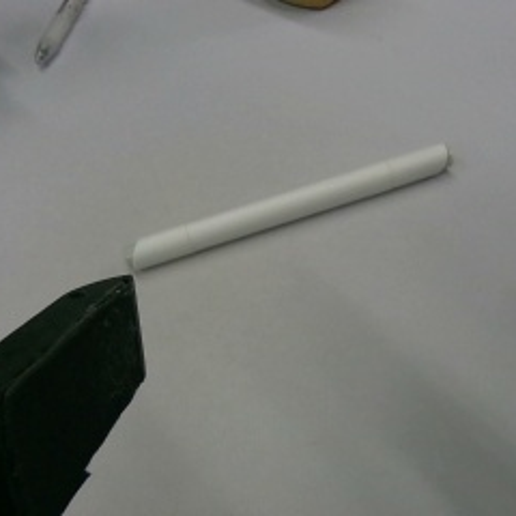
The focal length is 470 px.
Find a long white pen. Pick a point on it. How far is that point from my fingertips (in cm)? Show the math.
Where the fingertips would meet: at (360, 293), depth ≈ 11.2 cm
Long white pen: at (418, 166), depth ≈ 20.7 cm
Forward = object depth - fingertip depth = 20.7 - 11.2 = 9.5 cm
Right of the fingertips ≈ 3.3 cm
Down from the fingertips ≈ -4.9 cm
Distance = √(forward² + right² + down²) = √(9.5² + 3.3² + (-4.9)²) = 11.2 cm
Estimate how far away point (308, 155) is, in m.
0.229
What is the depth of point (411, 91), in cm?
24.9
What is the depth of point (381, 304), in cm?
17.6
